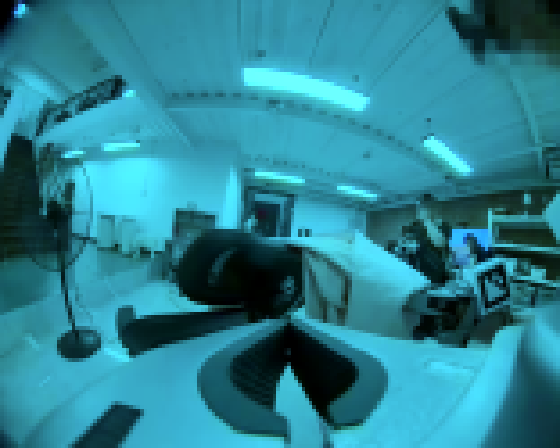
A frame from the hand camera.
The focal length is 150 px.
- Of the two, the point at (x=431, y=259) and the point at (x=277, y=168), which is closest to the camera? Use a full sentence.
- Comparing the point at (x=431, y=259) with the point at (x=277, y=168), the nearer to the camera is the point at (x=431, y=259).
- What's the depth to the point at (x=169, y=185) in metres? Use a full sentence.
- Relative to the camera, the point at (x=169, y=185) sits at a depth of 2.96 m.
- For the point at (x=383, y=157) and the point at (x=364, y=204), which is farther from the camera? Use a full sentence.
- Between the point at (x=364, y=204) and the point at (x=383, y=157), the one that lies farther from the camera is the point at (x=364, y=204).
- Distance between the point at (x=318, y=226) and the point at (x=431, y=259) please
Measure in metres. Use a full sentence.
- The Euclidean distance from the point at (x=318, y=226) to the point at (x=431, y=259) measures 4.13 m.
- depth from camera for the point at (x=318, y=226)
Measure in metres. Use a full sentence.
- Measured from the camera, the point at (x=318, y=226) is 5.17 m away.
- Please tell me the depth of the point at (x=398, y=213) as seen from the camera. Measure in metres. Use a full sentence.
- The estimated depth of the point at (x=398, y=213) from the camera is 4.22 m.
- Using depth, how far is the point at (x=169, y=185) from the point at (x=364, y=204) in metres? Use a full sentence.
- The point at (x=169, y=185) and the point at (x=364, y=204) are 5.67 m apart.
